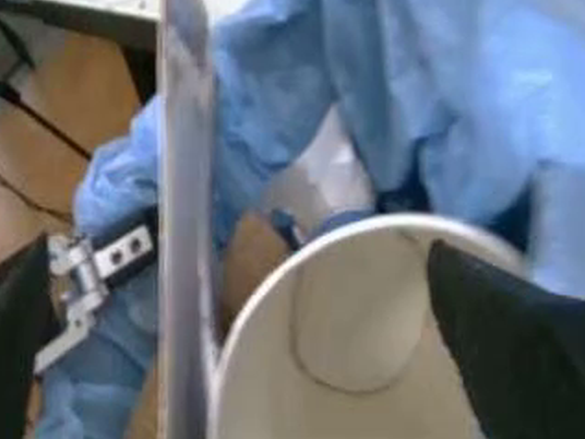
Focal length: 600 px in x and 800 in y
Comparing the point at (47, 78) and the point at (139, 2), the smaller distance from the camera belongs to the point at (139, 2).
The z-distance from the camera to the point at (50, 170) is 2.08m.
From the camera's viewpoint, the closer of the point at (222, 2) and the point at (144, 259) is the point at (144, 259).
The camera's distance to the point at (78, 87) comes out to 2.38m.
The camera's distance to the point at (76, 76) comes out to 2.45m.
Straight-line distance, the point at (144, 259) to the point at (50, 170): 1.98m.
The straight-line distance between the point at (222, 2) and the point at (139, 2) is 0.12m.
